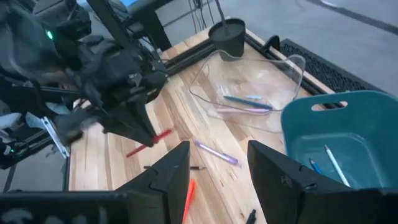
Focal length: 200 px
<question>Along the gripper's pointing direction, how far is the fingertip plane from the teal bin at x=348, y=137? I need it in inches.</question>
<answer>11.1</answer>
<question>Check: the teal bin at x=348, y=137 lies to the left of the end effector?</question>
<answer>no</answer>
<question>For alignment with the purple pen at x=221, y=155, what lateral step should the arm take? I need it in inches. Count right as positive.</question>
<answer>1.7</answer>
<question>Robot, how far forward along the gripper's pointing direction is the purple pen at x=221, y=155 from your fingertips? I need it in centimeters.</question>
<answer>32.9</answer>
